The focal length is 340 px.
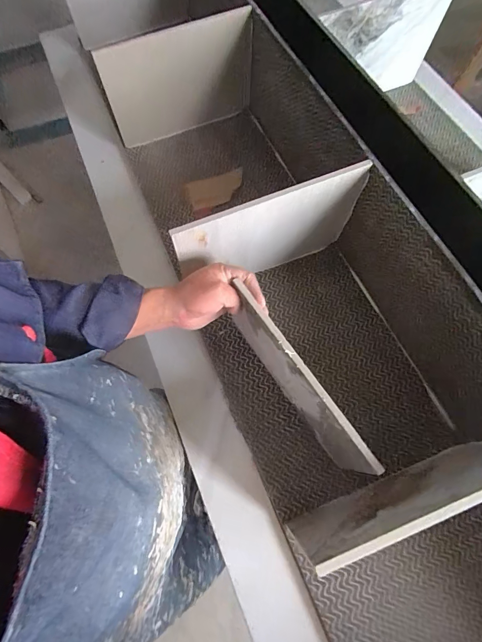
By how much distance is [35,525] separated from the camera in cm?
16.5

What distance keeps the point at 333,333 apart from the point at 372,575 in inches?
13.15

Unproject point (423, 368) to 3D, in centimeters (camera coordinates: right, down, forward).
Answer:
(28.2, 7.3, 55.3)

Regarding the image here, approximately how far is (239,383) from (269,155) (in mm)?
493

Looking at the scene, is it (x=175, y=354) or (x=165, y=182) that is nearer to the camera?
(x=175, y=354)

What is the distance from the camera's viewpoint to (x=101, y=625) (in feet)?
0.814

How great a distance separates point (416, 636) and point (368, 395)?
0.298 m

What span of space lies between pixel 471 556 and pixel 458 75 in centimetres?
162.9

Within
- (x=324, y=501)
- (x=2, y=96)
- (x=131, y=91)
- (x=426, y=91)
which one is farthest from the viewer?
(x=2, y=96)

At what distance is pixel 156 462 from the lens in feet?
1.179

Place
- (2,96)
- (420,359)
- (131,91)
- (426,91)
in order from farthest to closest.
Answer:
(2,96)
(426,91)
(131,91)
(420,359)

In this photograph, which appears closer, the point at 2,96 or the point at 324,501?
the point at 324,501

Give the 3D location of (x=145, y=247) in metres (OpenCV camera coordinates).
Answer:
(-0.196, -0.149, 0.680)

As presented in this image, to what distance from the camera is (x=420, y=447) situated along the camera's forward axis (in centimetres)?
52.4

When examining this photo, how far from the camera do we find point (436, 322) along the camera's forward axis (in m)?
0.481

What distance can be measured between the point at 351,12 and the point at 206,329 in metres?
0.574

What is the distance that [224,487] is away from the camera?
1.709ft

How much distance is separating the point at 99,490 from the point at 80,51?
1.114m

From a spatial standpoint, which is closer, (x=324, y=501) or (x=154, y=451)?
(x=154, y=451)

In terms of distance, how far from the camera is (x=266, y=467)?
51.6 cm

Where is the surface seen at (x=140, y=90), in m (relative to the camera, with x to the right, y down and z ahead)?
(-0.204, -0.464, 0.666)

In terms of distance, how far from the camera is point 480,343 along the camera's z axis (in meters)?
0.420

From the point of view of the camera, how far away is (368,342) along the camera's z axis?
58.0 cm
